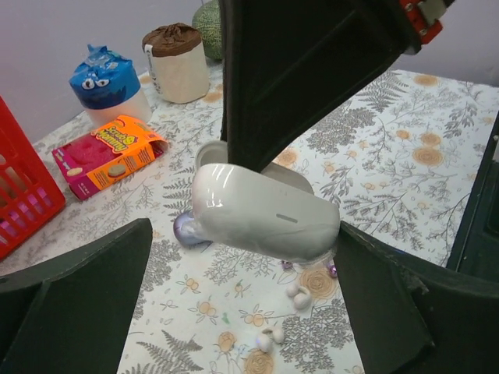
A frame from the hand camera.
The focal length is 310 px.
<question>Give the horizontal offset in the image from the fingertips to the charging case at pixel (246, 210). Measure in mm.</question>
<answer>Right by 3mm</answer>
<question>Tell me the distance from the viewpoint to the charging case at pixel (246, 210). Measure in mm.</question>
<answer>Approx. 110mm</answer>
